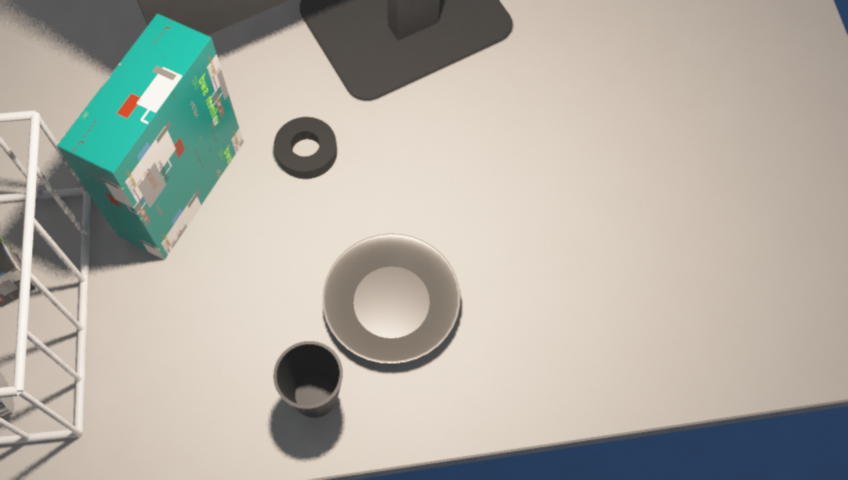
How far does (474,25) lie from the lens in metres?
1.130

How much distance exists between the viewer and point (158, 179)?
916mm

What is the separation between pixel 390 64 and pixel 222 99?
223 millimetres

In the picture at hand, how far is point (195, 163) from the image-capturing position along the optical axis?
97.7 cm

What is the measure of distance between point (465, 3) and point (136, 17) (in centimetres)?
39.6

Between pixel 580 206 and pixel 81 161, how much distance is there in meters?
0.521

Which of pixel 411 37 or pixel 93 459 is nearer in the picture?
pixel 93 459

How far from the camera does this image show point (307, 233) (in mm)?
1027

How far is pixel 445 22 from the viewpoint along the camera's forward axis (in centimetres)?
113.1

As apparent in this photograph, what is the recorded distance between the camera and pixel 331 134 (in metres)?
1.056

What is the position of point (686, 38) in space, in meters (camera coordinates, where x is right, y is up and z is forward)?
(0.316, 0.243, 1.141)

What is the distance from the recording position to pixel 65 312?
0.919m

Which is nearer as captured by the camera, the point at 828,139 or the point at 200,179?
the point at 200,179

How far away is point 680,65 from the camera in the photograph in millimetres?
1125

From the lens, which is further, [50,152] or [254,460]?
[50,152]

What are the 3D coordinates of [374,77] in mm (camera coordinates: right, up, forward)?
(-57, 189, 1098)

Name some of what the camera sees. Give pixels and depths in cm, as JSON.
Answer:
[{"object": "plate", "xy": [391, 298], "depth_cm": 99.5}, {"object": "box", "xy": [156, 136], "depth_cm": 87.5}]

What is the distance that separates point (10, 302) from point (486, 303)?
49.8 cm
